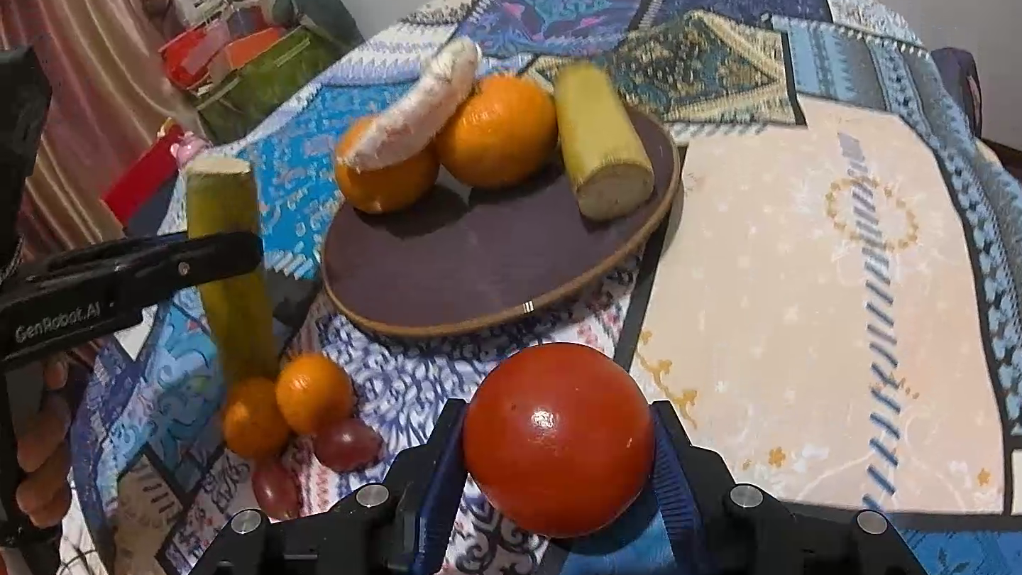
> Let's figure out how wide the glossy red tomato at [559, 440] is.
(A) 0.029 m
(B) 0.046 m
B
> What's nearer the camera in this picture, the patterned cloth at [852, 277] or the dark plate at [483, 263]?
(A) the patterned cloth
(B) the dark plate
A
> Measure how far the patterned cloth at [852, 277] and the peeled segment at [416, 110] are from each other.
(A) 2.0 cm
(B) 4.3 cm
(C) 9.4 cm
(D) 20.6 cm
D
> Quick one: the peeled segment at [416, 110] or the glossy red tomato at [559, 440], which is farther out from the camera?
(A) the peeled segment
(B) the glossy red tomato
A
